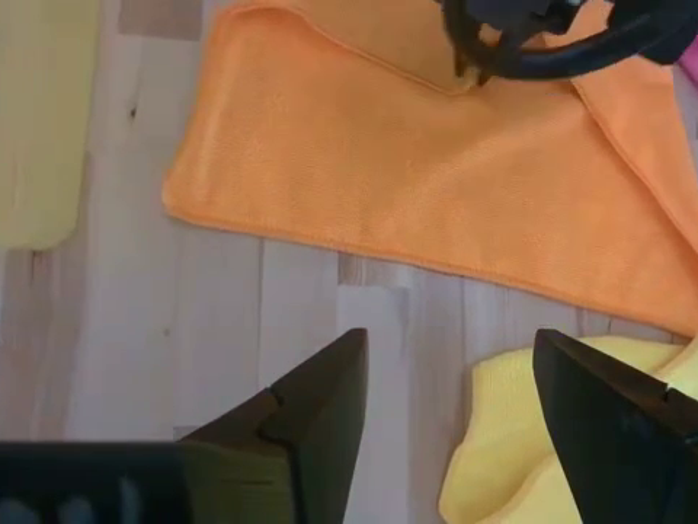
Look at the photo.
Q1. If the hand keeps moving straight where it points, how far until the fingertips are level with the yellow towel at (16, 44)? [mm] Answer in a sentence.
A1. The remaining forward travel before the fingers are even with the yellow towel at (16, 44) is 194 millimeters.

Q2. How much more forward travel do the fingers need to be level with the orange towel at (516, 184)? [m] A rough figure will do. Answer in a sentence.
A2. Depth-wise, along the approach, the orange towel at (516, 184) lies in front of the fingers by 0.22 meters.

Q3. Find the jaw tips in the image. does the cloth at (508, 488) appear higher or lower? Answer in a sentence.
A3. In the image, the cloth at (508, 488) appears lower than the jaw tips.

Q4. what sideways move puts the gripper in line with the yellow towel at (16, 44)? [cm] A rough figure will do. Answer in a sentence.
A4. To line the gripper up with the yellow towel at (16, 44), it needs to move 23 centimeters left.

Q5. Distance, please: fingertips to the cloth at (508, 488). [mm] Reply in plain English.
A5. Straight-line range from the fingertips to the cloth at (508, 488): 208 millimeters.

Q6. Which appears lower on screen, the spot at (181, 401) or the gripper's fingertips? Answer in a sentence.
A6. The spot at (181, 401) is lower in the frame.

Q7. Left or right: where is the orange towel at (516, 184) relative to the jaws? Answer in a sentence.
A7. In this image, the orange towel at (516, 184) sits on the gripper's right.

